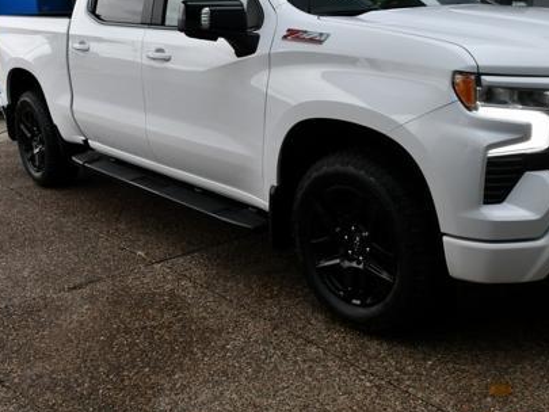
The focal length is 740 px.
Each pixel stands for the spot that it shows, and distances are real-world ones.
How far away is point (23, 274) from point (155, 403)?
1792 millimetres

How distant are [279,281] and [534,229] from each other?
1782 mm

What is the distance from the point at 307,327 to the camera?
3.68m

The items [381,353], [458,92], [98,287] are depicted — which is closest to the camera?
[458,92]

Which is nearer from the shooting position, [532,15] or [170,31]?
[532,15]

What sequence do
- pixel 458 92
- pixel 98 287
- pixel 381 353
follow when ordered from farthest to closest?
pixel 98 287, pixel 381 353, pixel 458 92

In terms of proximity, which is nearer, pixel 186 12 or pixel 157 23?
pixel 186 12

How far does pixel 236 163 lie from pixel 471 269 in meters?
1.52

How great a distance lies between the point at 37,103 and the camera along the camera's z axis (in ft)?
19.9

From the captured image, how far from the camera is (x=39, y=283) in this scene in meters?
4.35

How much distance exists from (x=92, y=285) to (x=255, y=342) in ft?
4.03

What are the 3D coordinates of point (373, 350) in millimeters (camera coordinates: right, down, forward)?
(455, 662, 3403)

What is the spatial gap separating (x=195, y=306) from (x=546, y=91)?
2121mm

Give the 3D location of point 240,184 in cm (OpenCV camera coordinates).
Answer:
(-18, -12, 403)

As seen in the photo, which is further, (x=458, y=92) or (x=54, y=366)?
(x=54, y=366)

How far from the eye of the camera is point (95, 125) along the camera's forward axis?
17.2 feet

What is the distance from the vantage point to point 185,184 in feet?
15.3

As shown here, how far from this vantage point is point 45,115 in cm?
598

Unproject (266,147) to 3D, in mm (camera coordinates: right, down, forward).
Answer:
(-40, -298, 3729)

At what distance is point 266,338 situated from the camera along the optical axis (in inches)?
141

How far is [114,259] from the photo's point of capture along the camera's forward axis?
4.70 metres

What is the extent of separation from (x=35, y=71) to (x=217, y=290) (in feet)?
9.10

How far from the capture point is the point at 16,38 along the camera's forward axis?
20.0 ft
